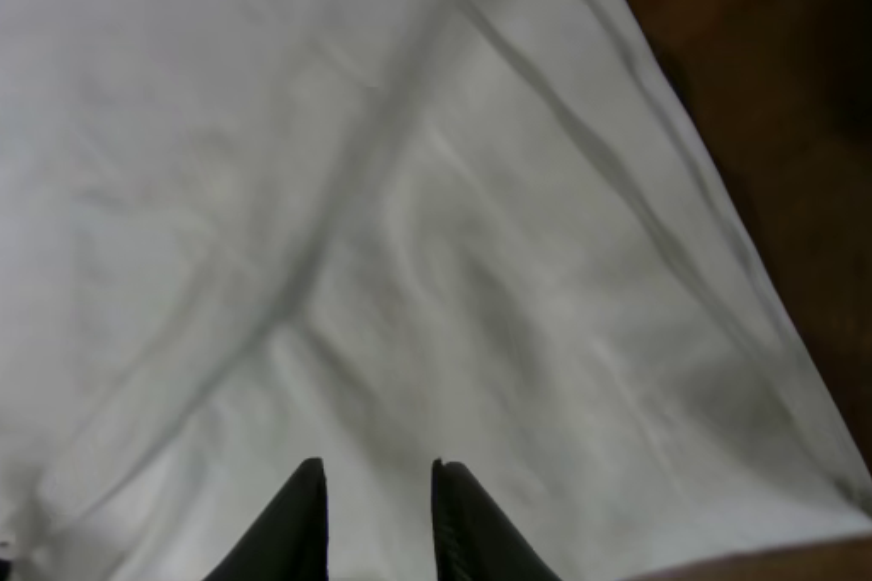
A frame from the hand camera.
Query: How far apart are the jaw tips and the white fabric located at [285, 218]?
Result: Distance is 9.3 centimeters.
